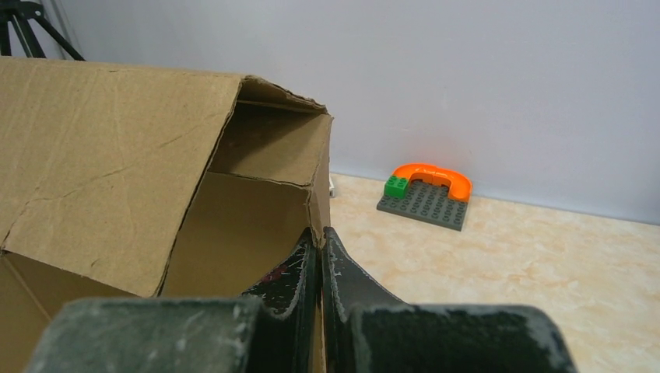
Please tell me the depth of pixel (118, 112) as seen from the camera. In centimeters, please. ~12.5 cm
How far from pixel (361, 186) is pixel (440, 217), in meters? ~0.150 m
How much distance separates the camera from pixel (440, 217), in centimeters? ~49.8 cm
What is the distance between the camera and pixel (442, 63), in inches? ~20.0 in
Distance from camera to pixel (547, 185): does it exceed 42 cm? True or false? true
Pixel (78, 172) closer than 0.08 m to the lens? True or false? false
